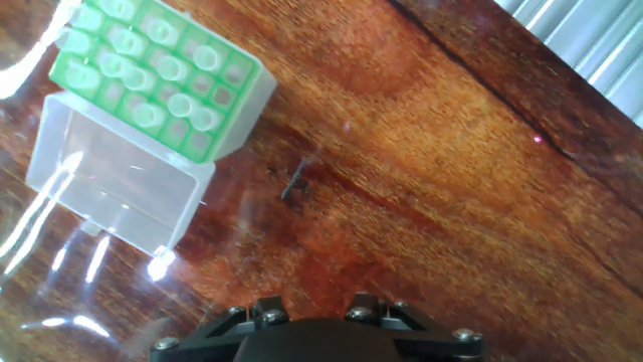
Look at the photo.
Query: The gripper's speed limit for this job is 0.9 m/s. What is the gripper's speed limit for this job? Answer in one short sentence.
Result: The gripper's speed limit is 0.9 m/s.
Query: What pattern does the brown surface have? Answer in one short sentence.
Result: It has a streaky wood grain with darker lines running through it.
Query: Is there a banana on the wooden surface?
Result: No, there isn't.
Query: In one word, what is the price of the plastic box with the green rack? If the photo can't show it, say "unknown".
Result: Unknown
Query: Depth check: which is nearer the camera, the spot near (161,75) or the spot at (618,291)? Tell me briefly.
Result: Should be the spot near (161,75).
